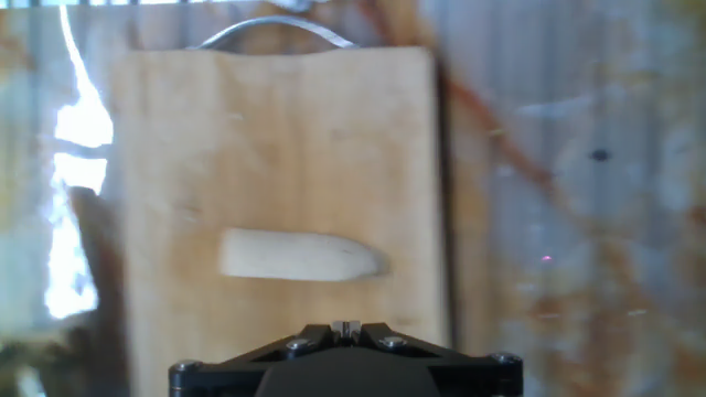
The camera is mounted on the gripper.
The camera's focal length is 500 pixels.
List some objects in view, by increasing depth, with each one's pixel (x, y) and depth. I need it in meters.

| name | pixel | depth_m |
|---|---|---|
| white radish piece | [244, 253] | 0.358 |
| wooden cutting board | [344, 143] | 0.369 |

